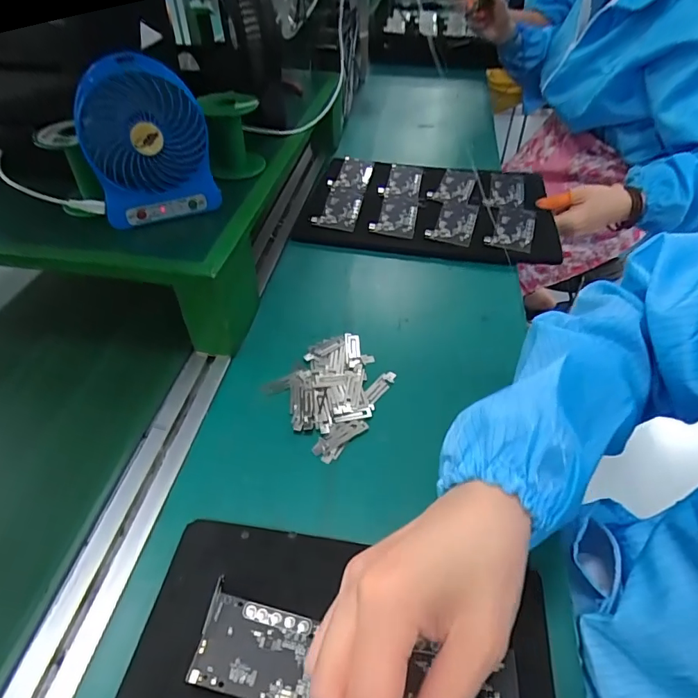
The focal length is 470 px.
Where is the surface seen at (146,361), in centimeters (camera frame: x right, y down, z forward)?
(-21.6, 1.4, 50.4)

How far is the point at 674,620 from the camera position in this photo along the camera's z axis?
0.26 meters

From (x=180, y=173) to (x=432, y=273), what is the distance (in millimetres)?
310

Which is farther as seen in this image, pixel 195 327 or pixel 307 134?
pixel 307 134

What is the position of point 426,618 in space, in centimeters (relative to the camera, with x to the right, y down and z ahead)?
(3.2, 11.2, 19.7)

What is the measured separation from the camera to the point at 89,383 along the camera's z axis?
1.647 feet

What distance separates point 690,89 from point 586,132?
191 mm

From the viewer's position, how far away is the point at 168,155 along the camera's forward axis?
0.41 m

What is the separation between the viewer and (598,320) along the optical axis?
0.32 metres

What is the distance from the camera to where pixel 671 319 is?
0.929 feet

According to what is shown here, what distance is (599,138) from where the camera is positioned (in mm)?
809

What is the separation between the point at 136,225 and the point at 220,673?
36.9 centimetres

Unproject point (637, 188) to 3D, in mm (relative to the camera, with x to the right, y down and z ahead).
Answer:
(392, -218, 643)

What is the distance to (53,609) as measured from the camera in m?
0.31

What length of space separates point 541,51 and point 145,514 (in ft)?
3.31

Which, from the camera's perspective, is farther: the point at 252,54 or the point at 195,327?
the point at 252,54

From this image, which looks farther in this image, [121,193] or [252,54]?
[252,54]

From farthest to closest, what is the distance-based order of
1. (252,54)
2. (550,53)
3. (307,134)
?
(550,53) > (307,134) > (252,54)

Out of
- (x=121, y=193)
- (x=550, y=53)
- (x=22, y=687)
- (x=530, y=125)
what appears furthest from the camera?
(x=530, y=125)

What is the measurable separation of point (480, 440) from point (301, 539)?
15.9 cm

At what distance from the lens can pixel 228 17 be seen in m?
0.57

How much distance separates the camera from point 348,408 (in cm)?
42.8

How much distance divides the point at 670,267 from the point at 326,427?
11.03 inches
